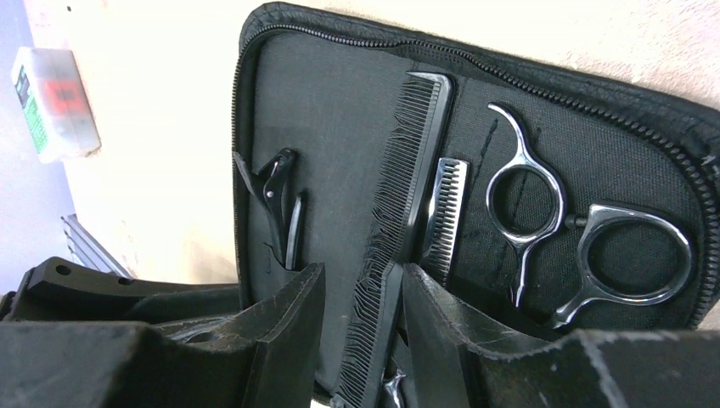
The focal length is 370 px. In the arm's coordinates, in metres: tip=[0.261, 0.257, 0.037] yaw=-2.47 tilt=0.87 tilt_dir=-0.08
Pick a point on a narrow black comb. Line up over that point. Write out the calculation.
Narrow black comb: pixel (426, 93)
Where the gripper would land: (390, 260)
Error right in the image ≈ 0.015 m
Error up in the image ≈ 0.070 m
Image right, in the arm's axes = (cos(yaw), sin(yaw)) = (cos(-2.47), sin(-2.47)) = (-0.783, -0.622)
Image up, in the arm's axes = (-sin(yaw), cos(yaw)) = (0.622, -0.783)
Move = error right × image right + error up × image up = 0.015 × (-0.783, -0.622) + 0.070 × (0.622, -0.783) = (0.032, -0.064) m
New position = tip + move = (0.261, 0.257) + (0.032, -0.064) = (0.293, 0.193) m
Length of the move = √(0.032² + (-0.064)²) = 0.072 m
Lined up before moving (within 0.02 m)? 0.072 ≥ 0.02, so no
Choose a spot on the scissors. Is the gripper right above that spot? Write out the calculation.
Scissors: pixel (608, 214)
Where the gripper would land: (390, 260)
Error right in the image ≈ 0.077 m
Error up in the image ≈ 0.034 m
Image right, in the arm's axes = (cos(yaw), sin(yaw)) = (cos(-2.47), sin(-2.47)) = (-0.783, -0.622)
Image up, in the arm's axes = (-sin(yaw), cos(yaw)) = (0.622, -0.783)
Move = error right × image right + error up × image up = 0.077 × (-0.783, -0.622) + 0.034 × (0.622, -0.783) = (-0.039, -0.075) m
New position = tip + move = (0.261, 0.257) + (-0.039, -0.075) = (0.222, 0.182) m
Length of the move = √((-0.039)² + (-0.075)²) = 0.085 m
Lined up (within 0.02 m)? 0.085 ≥ 0.02, so no
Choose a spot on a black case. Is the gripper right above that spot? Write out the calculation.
Black case: pixel (626, 139)
Where the gripper would land: (390, 260)
Error right in the image ≈ 0.078 m
Error up in the image ≈ 0.056 m
Image right, in the arm's axes = (cos(yaw), sin(yaw)) = (cos(-2.47), sin(-2.47)) = (-0.783, -0.622)
Image up, in the arm's axes = (-sin(yaw), cos(yaw)) = (0.622, -0.783)
Move = error right × image right + error up × image up = 0.078 × (-0.783, -0.622) + 0.056 × (0.622, -0.783) = (-0.026, -0.092) m
New position = tip + move = (0.261, 0.257) + (-0.026, -0.092) = (0.235, 0.165) m
Length of the move = √((-0.026)² + (-0.092)²) = 0.096 m
Lined up (within 0.02 m)? 0.096 ≥ 0.02, so no
